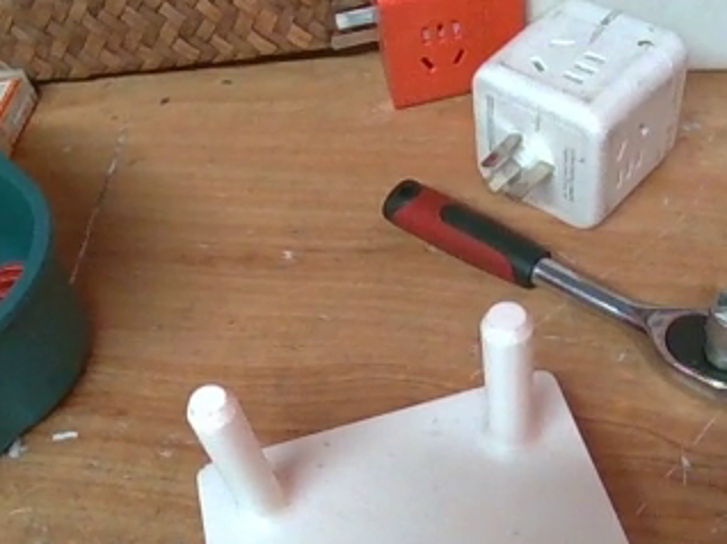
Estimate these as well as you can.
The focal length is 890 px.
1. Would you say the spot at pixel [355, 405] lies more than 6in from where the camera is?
yes
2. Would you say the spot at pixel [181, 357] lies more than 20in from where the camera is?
no
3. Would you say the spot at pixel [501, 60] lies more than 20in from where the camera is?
no
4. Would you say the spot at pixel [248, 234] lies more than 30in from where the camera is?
no
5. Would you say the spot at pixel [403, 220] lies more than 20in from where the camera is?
no
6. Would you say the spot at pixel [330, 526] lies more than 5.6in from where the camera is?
yes
